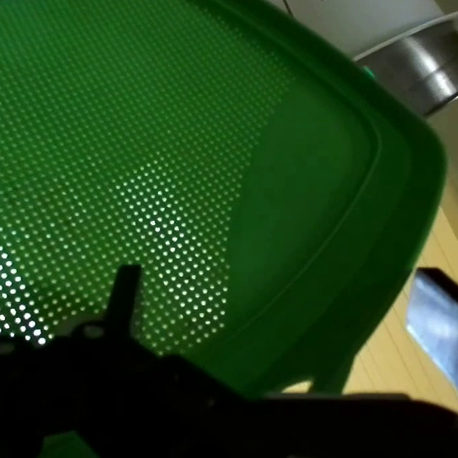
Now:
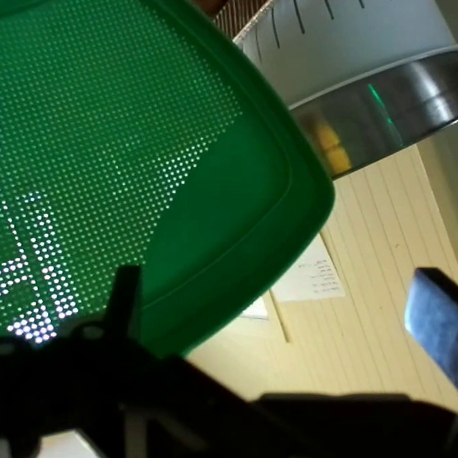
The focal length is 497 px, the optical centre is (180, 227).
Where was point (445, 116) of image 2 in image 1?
[448, 90]
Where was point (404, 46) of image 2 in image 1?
[395, 21]
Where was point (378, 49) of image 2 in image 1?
[373, 26]
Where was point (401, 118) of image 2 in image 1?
[406, 98]
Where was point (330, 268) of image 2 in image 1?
hidden
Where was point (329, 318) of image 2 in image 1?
hidden
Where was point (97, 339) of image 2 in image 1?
on the gripper
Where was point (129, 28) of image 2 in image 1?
[141, 8]
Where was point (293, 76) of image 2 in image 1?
hidden
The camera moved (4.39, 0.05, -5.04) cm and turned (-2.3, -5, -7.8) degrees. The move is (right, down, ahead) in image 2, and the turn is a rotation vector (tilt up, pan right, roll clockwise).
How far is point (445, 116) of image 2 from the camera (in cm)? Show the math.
Same point in image 1: (448, 90)
Lens distortion: small
With the camera's turn undone = (448, 90) rotated by (2.3, 5, 7.8) degrees = (529, 104)
Shift in x = 529 - 445 = 84 px
Pixels from centre = 529 - 180 = 349 px
Depth = (focal length * move right - pixels from centre * move ahead) / shift = (497 * 4.39 - 349 * (-5.04)) / 84 = (2181.83 - (-1758.96)) / 84 = 3940.79 / 84 = 46.9 cm
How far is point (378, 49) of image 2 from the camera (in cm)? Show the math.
Same point in image 1: (373, 26)
Lens distortion: small
With the camera's turn undone = (373, 26) rotated by (2.3, 5, 7.8) degrees = (457, 26)
Shift in x = 457 - 378 = 79 px
Pixels from centre = 457 - 180 = 277 px
Depth = (focal length * move right - pixels from centre * move ahead) / shift = (497 * 4.39 - 277 * (-5.04)) / 79 = (2181.83 - (-1396.08)) / 79 = 3577.91 / 79 = 45.3 cm
